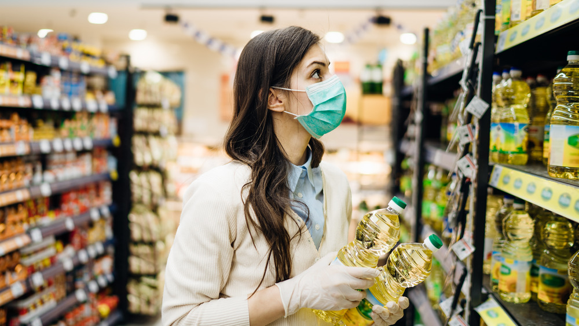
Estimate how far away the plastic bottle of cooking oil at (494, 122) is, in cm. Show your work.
Endpoints: (498, 71), (493, 163)
True span ≈ 37.5 cm
Span in the image = √((498 - 493)² + (163 - 71)²) = 92 px
Focal length ≈ 410 px
Distance from the camera = focal length · true span / span in the image = 410 · 37.5 / 92 = 167.1 cm
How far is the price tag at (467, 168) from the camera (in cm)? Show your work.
Endpoints: (460, 158), (474, 179)
True span ≈ 9.3 cm
Span in the image = √((474 - 460)² + (179 - 158)²) = 25 px
Distance from the camera = focal length · true span / span in the image = 410 · 9.3 / 25 = 152.5 cm
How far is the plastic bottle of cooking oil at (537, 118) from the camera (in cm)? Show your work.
Endpoints: (539, 74), (538, 162)
True span ≈ 36.7 cm
Span in the image = √((539 - 538)² + (162 - 74)²) = 88 px
Distance from the camera = focal length · true span / span in the image = 410 · 36.7 / 88 = 171.0 cm
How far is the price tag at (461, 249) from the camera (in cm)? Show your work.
Endpoints: (457, 256), (472, 244)
True span ≈ 7.0 cm
Span in the image = √((472 - 457)² + (256 - 244)²) = 19 px
Distance from the camera = focal length · true span / span in the image = 410 · 7.0 / 19 = 151.1 cm
